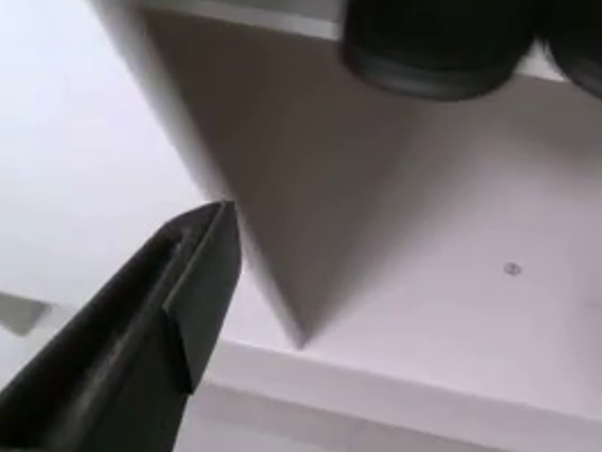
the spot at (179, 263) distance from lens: 0.110 metres
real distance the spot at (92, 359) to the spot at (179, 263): 0.020 metres
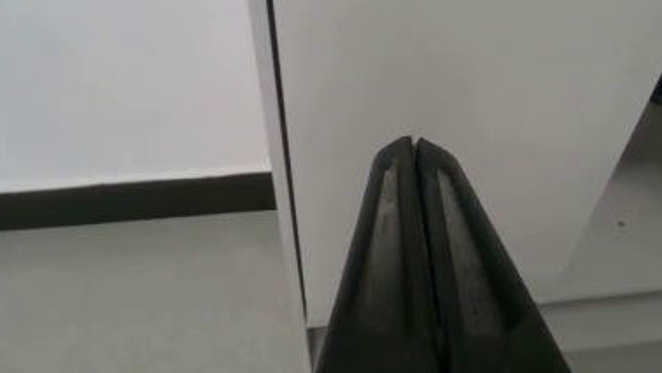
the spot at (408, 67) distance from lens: 0.280 metres
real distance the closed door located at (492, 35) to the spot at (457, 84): 0.031 metres
